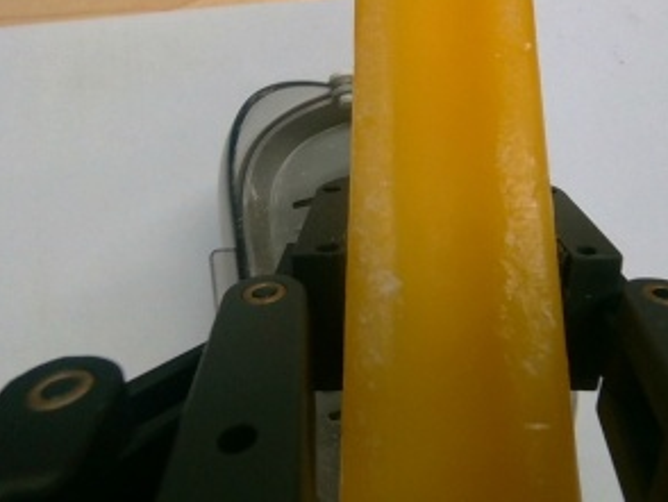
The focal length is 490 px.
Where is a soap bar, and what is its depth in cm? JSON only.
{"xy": [455, 416], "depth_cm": 6.9}
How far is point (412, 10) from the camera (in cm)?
8.6
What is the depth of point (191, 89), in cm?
18.8
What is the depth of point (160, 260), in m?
0.167
